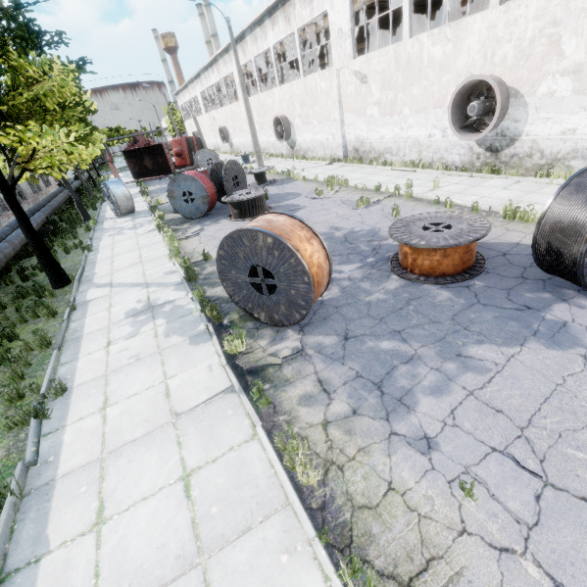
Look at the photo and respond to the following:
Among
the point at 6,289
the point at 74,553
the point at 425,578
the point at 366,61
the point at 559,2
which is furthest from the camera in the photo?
the point at 366,61

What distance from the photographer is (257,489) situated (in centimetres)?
363

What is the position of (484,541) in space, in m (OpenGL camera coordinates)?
(1.75, -2.27, -2.83)

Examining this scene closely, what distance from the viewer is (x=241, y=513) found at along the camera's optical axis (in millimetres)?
3438

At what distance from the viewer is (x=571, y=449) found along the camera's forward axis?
132 inches

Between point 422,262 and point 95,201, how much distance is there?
27.4 meters

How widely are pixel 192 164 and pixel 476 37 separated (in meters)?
31.3

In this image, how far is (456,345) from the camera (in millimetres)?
4969

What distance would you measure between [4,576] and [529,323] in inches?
298

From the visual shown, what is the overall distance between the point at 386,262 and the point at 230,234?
4.14m

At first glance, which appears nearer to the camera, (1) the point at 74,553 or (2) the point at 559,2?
(1) the point at 74,553

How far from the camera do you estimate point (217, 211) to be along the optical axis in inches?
624

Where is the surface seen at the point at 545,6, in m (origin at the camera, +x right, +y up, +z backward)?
(7.69, 8.75, -9.47)

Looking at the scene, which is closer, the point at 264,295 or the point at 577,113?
the point at 264,295

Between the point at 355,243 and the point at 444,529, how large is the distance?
7271 millimetres

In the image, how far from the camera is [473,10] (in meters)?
27.1

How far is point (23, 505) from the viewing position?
4035 mm

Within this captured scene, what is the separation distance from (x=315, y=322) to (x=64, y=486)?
4.45 m

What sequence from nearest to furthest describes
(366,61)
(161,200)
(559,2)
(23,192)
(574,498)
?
(574,498)
(559,2)
(366,61)
(161,200)
(23,192)

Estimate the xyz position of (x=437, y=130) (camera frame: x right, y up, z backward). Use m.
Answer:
(6.58, 7.41, -14.21)

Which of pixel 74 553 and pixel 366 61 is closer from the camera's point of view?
pixel 74 553

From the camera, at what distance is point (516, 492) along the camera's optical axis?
3074mm

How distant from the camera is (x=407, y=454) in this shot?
3645 millimetres
